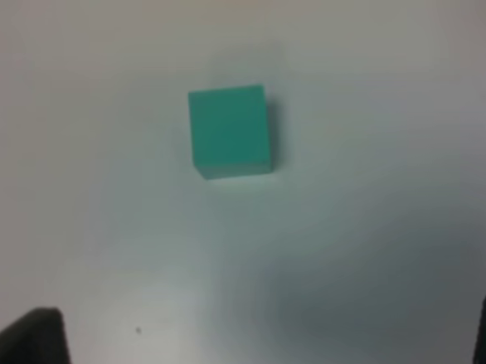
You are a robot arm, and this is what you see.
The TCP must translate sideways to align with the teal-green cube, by 0.3 inches left.
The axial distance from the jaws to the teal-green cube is 6.1 inches.
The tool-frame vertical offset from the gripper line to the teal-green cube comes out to 0.2 inches up.
